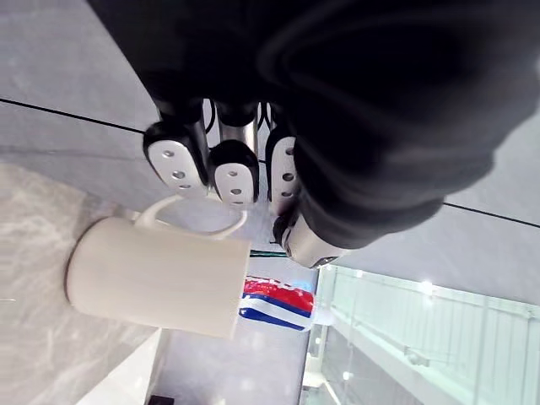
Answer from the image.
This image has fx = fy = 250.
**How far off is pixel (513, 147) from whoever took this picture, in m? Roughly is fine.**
0.67 m

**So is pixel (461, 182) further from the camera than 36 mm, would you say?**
yes

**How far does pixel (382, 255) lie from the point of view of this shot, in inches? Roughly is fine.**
24 in

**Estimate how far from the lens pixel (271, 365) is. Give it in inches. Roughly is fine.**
21 in

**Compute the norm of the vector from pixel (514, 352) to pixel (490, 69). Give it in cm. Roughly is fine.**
89 cm

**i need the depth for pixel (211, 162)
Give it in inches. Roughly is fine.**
4 in

